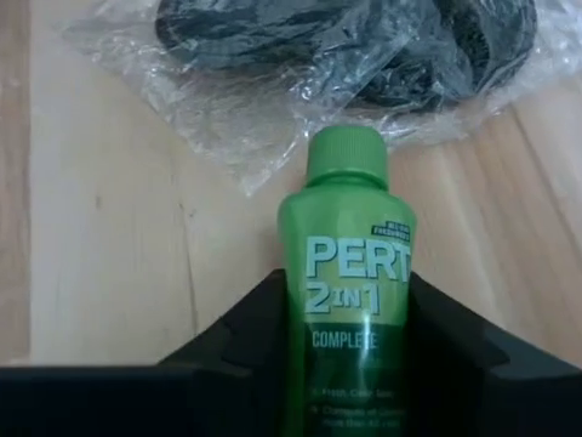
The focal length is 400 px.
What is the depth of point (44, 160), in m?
0.11
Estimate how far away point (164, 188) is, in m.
0.12
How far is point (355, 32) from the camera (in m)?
0.12
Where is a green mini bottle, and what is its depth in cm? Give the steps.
Location: (347, 225)
Opposite edges: (287, 281), (408, 281)
Apparent span = 408 - 287 = 121 px
Physical span ≈ 2.7 cm
Depth = focal length · physical span / apparent span = 400 · 2.7 / 121 = 8.9 cm
